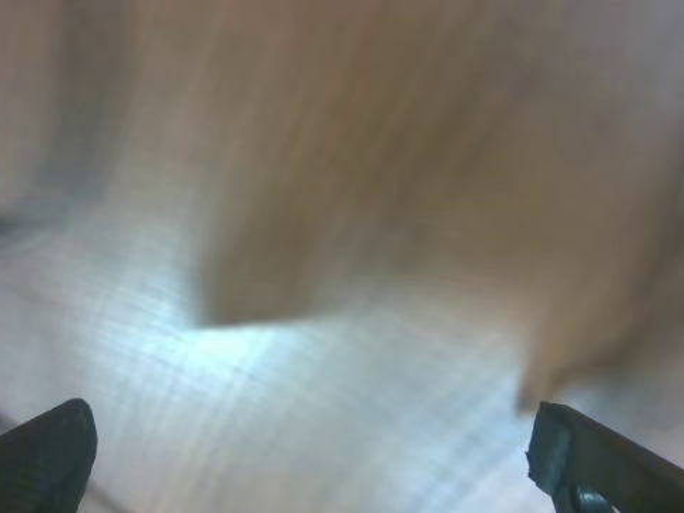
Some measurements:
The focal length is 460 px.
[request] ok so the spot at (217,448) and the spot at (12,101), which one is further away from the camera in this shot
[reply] That would be the spot at (217,448).
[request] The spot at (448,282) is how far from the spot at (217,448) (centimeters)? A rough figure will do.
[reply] Around 8 cm.
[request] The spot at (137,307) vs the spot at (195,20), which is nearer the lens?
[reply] That would be the spot at (195,20).
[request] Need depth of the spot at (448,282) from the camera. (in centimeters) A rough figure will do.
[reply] The depth is 10 cm.
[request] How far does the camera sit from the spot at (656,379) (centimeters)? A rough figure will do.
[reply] Depth: 9 cm.
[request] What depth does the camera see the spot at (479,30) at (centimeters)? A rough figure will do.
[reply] Roughly 8 cm from the viewpoint.
